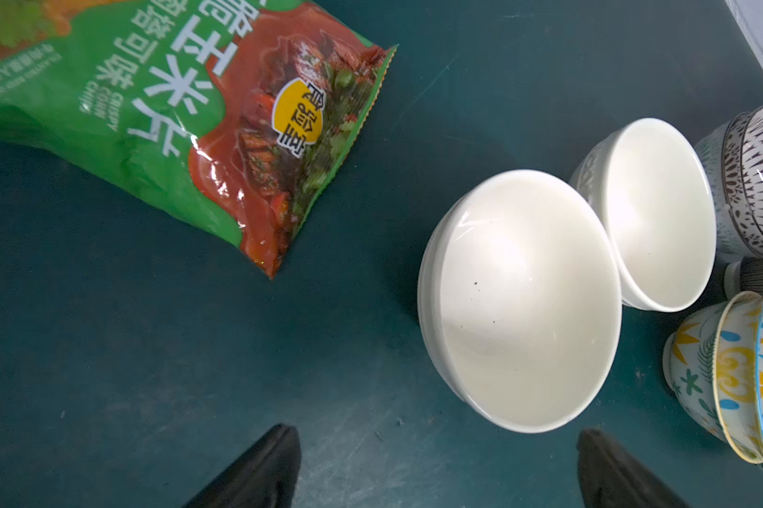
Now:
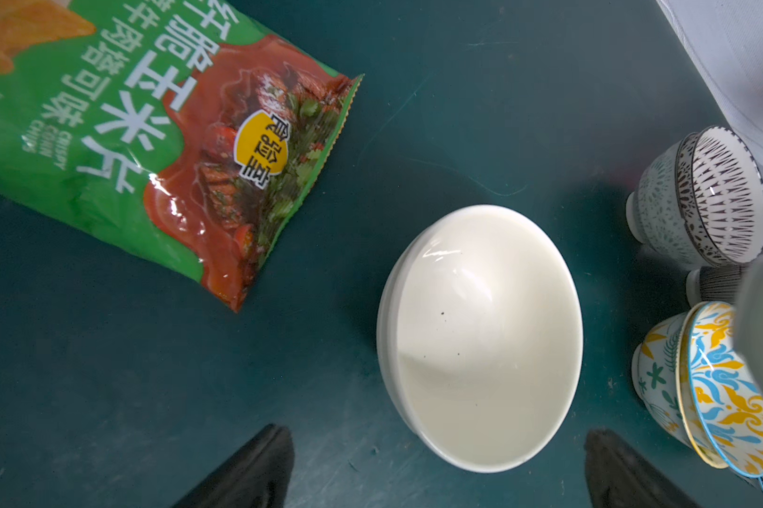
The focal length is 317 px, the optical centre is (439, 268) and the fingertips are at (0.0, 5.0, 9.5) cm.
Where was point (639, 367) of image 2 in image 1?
[671, 356]
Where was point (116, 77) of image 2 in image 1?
[163, 41]
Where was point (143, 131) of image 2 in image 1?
[187, 95]
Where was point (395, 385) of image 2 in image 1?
[438, 348]
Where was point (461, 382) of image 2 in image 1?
[499, 348]
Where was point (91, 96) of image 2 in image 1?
[140, 59]
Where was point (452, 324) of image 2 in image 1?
[486, 294]
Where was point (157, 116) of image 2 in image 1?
[201, 81]
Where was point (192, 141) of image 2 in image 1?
[232, 106]
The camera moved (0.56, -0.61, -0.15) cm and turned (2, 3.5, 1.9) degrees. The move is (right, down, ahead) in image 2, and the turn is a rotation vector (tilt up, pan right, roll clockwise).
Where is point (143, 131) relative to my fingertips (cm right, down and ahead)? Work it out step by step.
Same point in image 1: (187, 95)
Lens distortion: small, but non-square pixels can throw off triangulation
Estimated depth ≈ 11.8 cm
Right of the camera ≈ -11.1 cm
Down from the camera ≈ -4.8 cm
Offset = (right, down, depth) − fingertips = (-11.1, -4.8, 11.8) − (0.0, 5.0, 9.5) = (-11.1, -9.8, 2.3) cm
Would the fingertips close on that exact spot? no
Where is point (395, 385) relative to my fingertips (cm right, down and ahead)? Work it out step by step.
Same point in image 1: (438, 348)
Lens distortion: small, but non-square pixels can throw off triangulation
Estimated depth ≈ 12.7 cm
Right of the camera ≈ -1.8 cm
Down from the camera ≈ 4.4 cm
Offset = (right, down, depth) − fingertips = (-1.8, 4.4, 12.7) − (0.0, 5.0, 9.5) = (-1.8, -0.6, 3.2) cm
Would the fingertips close on that exact spot? no
